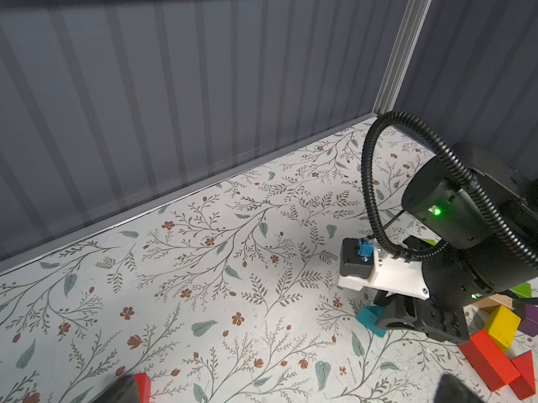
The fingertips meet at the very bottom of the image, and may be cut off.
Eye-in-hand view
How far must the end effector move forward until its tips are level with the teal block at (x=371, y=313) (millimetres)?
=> about 243 millimetres
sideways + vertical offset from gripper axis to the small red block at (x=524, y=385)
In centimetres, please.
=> right: 29.1 centimetres and down: 25.0 centimetres
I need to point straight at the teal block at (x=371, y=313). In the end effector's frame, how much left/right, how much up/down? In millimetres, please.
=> right: 114 millimetres and down: 200 millimetres
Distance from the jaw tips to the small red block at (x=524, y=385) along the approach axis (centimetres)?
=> about 17.9 centimetres
